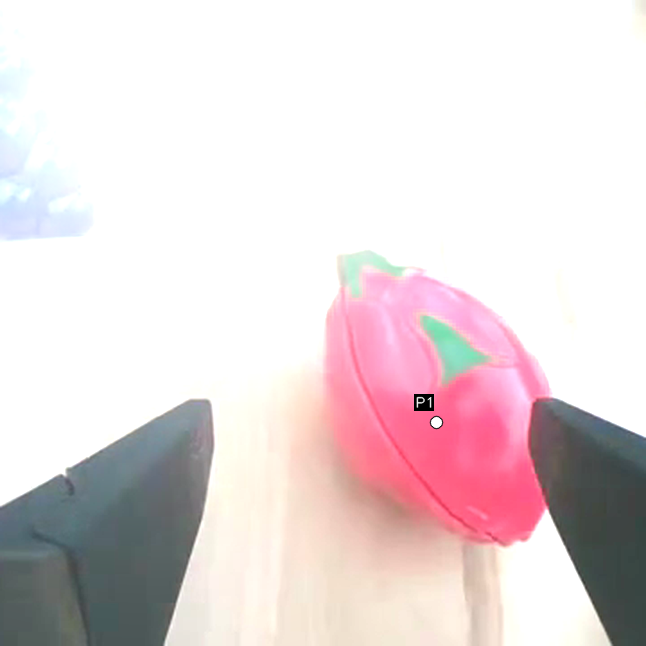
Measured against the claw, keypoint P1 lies right.
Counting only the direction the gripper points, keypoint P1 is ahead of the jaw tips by 0.9 centimetres.
